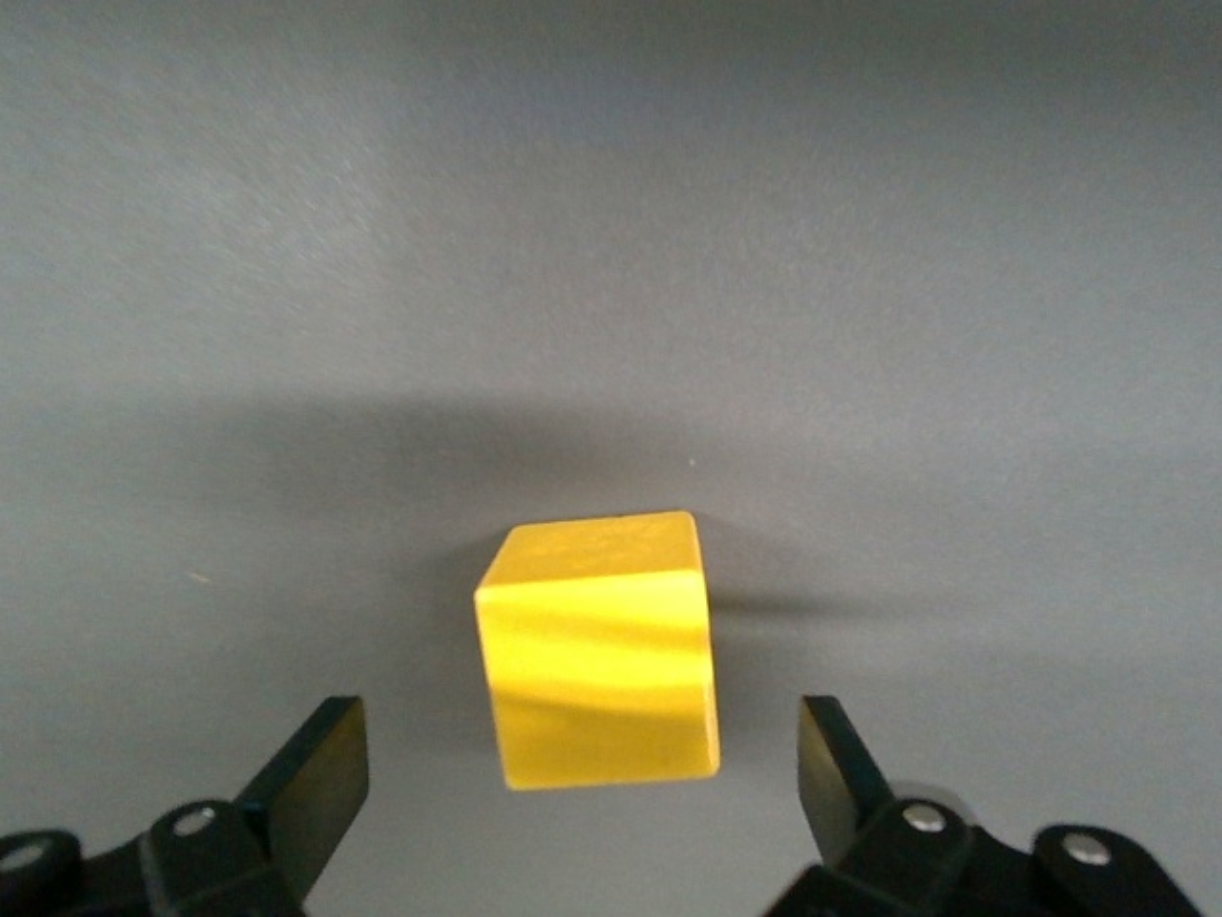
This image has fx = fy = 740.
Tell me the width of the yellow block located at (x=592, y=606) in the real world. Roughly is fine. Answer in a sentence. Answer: The estimated width of the yellow block located at (x=592, y=606) is 2 inches.
